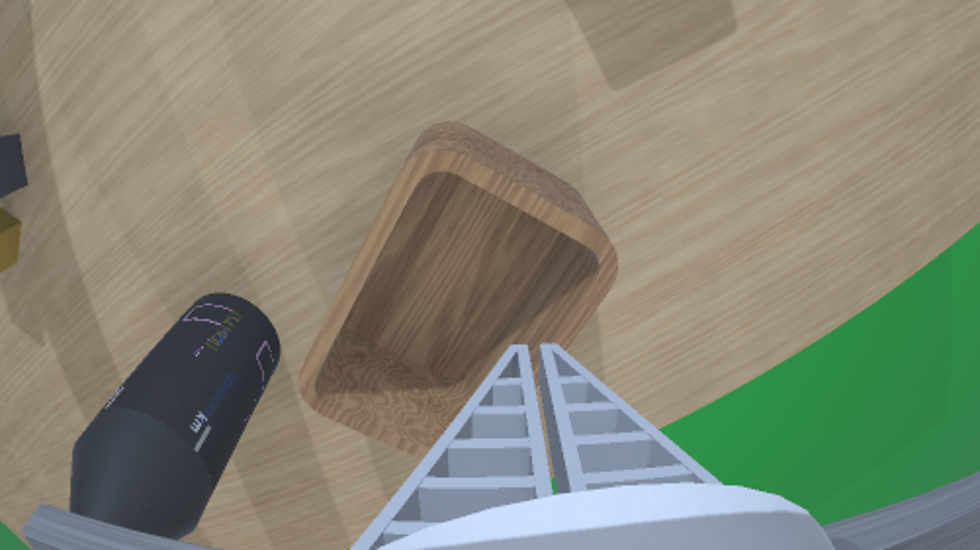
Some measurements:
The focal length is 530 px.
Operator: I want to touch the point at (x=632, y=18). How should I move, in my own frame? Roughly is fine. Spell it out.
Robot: Six centimetres to the right, then eight centimetres up, then sixteen centimetres forward.
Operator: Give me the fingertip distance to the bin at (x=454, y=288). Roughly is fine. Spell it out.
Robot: Eighteen centimetres.
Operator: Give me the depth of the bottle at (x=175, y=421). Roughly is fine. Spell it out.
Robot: Nineteen centimetres.
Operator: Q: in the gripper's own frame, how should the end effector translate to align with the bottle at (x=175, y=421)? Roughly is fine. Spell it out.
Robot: Fourteen centimetres to the left, then eight centimetres down.
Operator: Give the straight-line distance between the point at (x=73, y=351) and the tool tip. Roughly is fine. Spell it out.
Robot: Thirty-seven centimetres.
